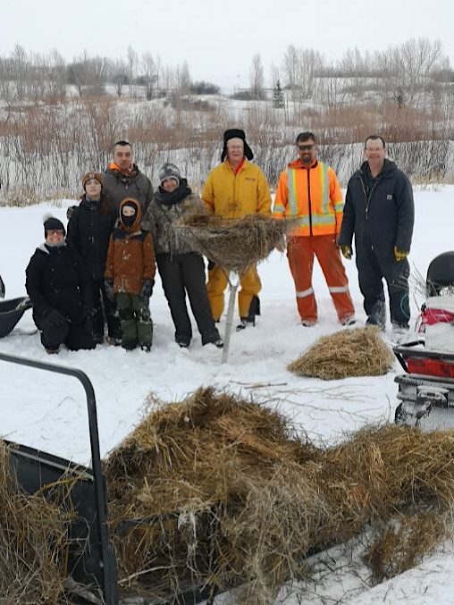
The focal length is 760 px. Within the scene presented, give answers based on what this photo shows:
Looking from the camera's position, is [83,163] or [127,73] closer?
[83,163]

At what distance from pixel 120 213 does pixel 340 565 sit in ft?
14.4

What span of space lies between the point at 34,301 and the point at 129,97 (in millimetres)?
27816

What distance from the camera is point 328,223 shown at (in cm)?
780

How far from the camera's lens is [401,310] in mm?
7332

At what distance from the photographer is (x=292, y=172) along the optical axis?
7793 mm

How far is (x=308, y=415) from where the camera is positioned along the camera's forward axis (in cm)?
516

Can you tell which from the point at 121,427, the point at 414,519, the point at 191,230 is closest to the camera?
the point at 414,519

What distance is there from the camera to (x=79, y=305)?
23.4 feet

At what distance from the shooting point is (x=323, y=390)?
18.8 feet

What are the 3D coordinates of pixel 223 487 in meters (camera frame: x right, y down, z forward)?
(-0.01, 0.77, 3.16)

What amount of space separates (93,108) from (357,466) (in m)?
20.4

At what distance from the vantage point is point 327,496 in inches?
132

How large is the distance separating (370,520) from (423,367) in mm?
1024

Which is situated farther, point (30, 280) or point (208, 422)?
point (30, 280)

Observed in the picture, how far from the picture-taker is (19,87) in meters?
29.7

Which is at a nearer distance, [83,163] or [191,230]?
[191,230]

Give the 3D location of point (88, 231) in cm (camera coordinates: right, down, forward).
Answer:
(-130, -67, 715)

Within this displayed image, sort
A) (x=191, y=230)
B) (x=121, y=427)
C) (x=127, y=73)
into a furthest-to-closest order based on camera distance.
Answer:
(x=127, y=73)
(x=191, y=230)
(x=121, y=427)

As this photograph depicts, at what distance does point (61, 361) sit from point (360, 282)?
3.05m

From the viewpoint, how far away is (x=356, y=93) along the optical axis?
32.3m

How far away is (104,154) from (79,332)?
620 inches

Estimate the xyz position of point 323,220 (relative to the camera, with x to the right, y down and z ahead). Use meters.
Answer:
(0.99, -0.84, 7.79)
